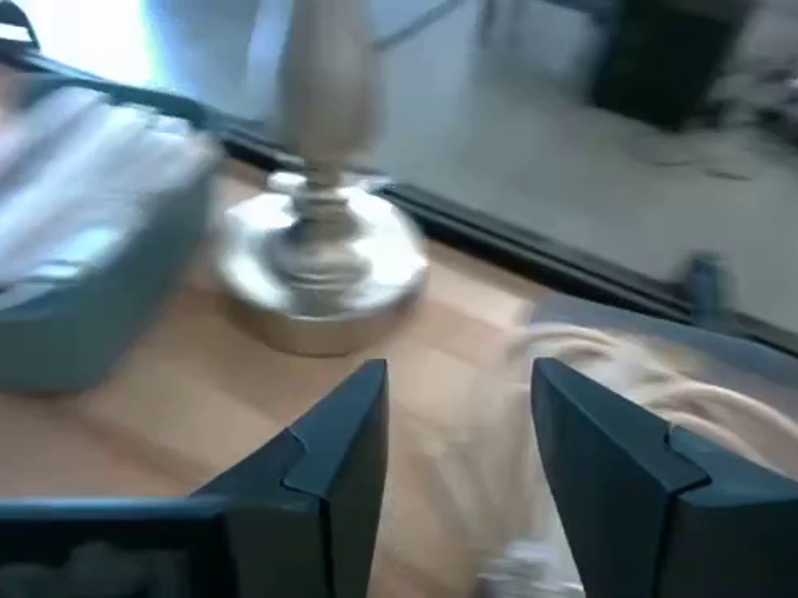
- What about the grey bin at pixel 45,346, within 5 inches of the jaw tips? (yes/no)
- No.
